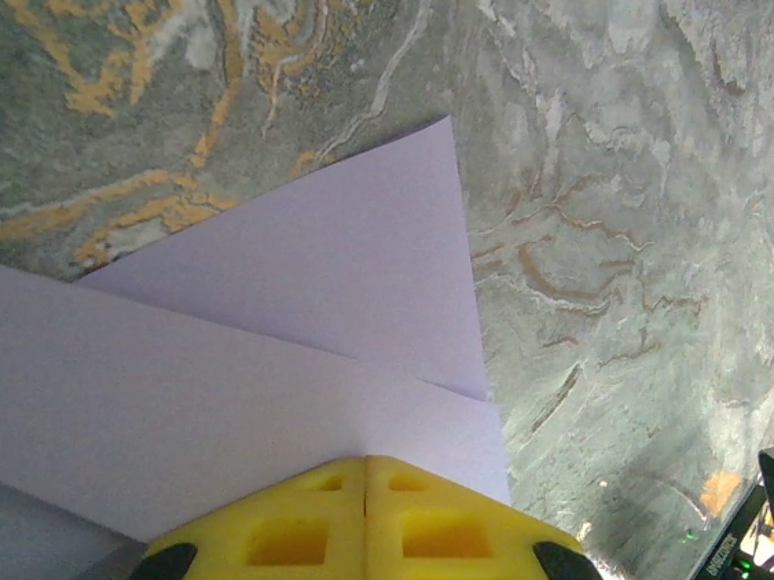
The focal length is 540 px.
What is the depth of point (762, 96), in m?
0.20
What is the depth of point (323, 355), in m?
0.08
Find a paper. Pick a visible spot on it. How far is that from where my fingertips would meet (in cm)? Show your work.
Where the fingertips would meet: at (360, 488), depth ≈ 9.3 cm
Paper: at (128, 414), depth ≈ 6.3 cm
Ahead = object depth − fingertip depth = 6.3 − 9.3 = -3.0 cm
Right of the fingertips ≈ -2.8 cm
Down from the fingertips ≈ -2.0 cm
Distance = √(ahead² + right² + down²) = √((-3.0)² + (-2.8)² + (-2.0)²) = 4.6 cm
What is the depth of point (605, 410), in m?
0.17
